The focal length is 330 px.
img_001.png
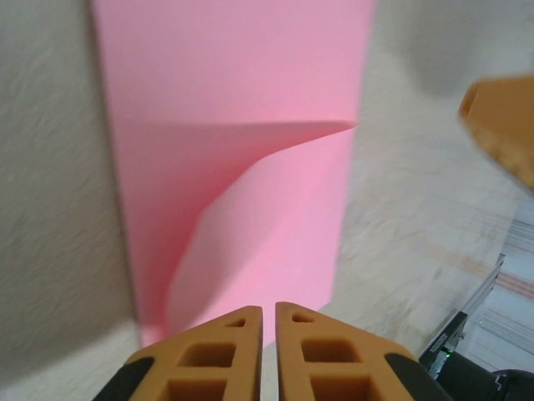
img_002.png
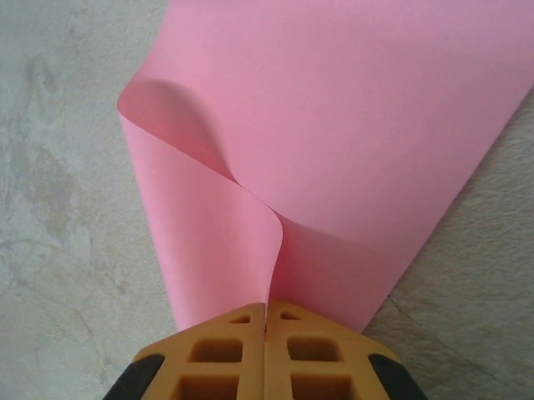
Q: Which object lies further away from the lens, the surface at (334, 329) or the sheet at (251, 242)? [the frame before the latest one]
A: the sheet at (251, 242)
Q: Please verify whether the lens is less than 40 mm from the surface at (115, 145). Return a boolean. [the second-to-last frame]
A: false
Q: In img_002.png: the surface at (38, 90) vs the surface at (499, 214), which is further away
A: the surface at (38, 90)
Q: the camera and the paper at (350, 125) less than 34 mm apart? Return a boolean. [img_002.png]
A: false
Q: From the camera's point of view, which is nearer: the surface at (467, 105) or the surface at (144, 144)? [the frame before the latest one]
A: the surface at (144, 144)
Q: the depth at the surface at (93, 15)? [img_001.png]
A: about 64 mm
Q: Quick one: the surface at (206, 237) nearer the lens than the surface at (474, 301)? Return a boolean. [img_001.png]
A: true
